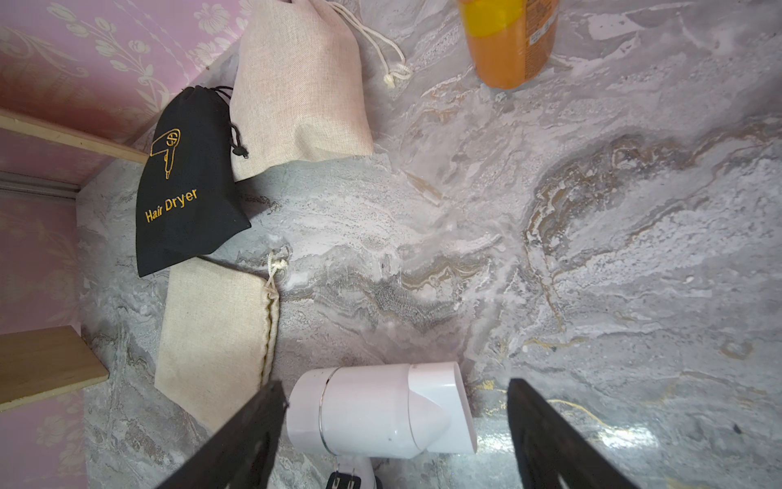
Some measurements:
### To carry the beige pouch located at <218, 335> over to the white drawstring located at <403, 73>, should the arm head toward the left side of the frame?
No

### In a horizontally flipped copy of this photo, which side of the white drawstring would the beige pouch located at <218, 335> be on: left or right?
Right

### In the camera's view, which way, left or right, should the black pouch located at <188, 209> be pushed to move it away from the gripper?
Left

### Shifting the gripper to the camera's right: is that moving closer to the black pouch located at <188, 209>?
No

